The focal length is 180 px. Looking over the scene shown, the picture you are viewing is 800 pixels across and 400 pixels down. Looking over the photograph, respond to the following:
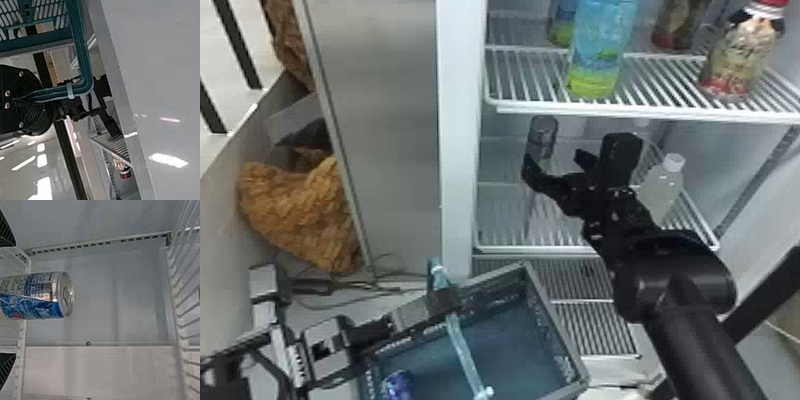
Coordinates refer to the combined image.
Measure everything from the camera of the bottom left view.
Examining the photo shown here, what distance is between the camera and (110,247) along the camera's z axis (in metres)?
0.357

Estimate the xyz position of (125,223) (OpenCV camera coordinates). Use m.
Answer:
(0.041, -0.125, 0.299)

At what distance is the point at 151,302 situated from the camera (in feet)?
1.142

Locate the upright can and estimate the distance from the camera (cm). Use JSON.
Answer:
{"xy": [14, 297], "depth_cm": 18.1}

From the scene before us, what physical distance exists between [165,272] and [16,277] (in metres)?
0.269

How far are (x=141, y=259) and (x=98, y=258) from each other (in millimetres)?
85

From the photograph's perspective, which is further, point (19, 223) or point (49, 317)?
point (19, 223)

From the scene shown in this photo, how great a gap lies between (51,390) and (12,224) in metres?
0.291

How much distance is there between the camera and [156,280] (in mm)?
355

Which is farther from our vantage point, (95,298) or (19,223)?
(95,298)

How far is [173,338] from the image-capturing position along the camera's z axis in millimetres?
329

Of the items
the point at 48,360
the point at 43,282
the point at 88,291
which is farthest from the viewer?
the point at 88,291

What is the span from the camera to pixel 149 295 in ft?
1.152

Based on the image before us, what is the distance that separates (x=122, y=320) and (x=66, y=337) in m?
0.115

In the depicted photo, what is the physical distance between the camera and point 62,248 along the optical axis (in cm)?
35.6

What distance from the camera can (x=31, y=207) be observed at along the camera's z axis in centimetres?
25.2

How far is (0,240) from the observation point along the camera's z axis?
0.479ft

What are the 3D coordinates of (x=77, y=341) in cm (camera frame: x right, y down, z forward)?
(-4.5, 8.1, 34.8)
